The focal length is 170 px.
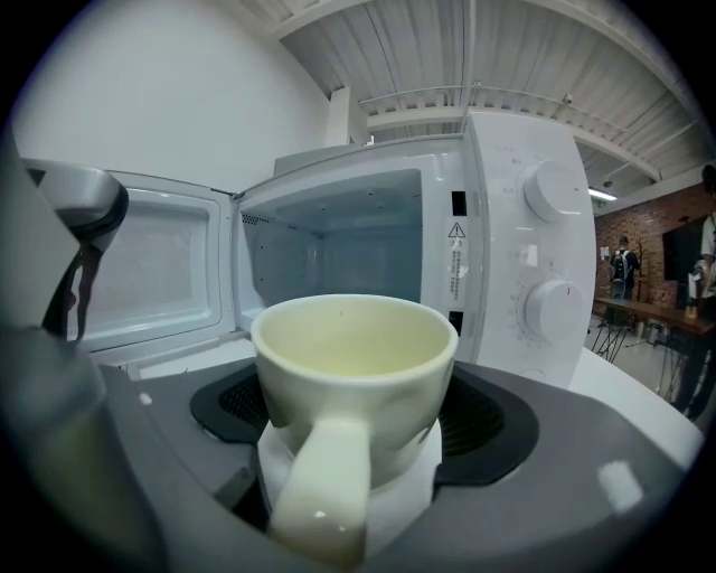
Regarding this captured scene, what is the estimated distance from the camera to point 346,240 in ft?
1.395

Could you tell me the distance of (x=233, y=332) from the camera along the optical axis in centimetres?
23.3

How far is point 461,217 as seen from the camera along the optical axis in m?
0.116

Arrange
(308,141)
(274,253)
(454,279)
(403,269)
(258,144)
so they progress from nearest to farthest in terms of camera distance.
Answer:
(454,279), (274,253), (403,269), (258,144), (308,141)

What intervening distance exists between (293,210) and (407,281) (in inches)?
10.90

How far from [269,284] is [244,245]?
91 millimetres

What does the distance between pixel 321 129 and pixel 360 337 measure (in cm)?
179.8

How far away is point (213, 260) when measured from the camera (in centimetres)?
19.9

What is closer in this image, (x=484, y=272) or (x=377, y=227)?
(x=484, y=272)

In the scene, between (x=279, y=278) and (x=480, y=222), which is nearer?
(x=480, y=222)

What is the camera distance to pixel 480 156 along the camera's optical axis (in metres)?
0.080

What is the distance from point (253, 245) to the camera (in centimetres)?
25.5

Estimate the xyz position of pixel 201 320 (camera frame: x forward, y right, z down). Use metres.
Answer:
(0.187, -0.223, 0.053)

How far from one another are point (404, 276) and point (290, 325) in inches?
13.13

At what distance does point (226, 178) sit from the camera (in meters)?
0.573

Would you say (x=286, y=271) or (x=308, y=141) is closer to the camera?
(x=286, y=271)

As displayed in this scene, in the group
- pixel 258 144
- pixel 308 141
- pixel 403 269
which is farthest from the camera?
pixel 308 141

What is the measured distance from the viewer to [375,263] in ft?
1.331

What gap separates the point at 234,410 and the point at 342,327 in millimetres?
65

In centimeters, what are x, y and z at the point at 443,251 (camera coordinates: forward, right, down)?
(12.4, 6.7, -2.5)

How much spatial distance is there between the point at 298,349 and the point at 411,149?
0.177m

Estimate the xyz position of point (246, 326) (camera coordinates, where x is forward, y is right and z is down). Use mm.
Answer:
(239, -180, 69)

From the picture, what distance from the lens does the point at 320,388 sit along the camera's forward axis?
0.039m
